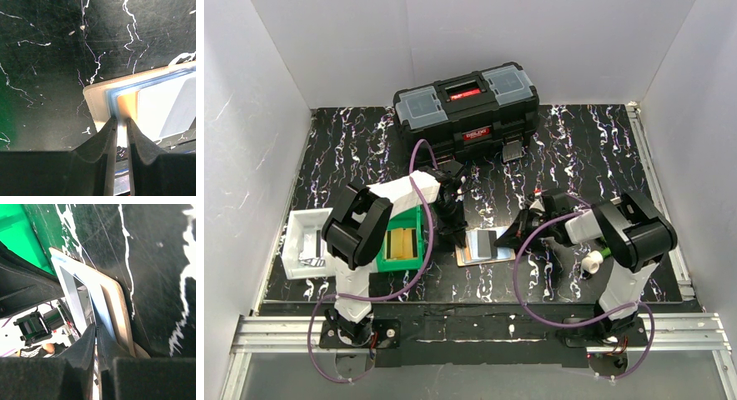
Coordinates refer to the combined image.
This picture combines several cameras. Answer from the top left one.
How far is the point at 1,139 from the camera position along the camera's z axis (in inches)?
5.70

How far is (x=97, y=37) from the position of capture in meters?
0.085

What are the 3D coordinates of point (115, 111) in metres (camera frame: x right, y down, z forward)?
(0.013, 0.010, 0.133)

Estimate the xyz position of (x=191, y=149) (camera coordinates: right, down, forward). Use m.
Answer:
(0.212, 0.119, 0.374)

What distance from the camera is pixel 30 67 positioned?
0.092 m

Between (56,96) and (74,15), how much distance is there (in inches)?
2.17

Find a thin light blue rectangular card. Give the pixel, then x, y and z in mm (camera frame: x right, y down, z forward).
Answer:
(166, 104), at (57, 5, 140)

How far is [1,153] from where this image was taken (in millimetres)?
36

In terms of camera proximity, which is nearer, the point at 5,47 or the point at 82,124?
the point at 5,47

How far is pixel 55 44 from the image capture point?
84 mm

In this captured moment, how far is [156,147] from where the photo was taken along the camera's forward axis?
3.21 inches

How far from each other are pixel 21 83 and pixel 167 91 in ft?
0.316

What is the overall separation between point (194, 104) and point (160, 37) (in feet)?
0.292

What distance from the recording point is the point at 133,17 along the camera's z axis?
7.9cm

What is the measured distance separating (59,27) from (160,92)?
0.082 metres

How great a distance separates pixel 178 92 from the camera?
13.1 cm

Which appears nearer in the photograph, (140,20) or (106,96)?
(140,20)

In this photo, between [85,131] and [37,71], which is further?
[85,131]
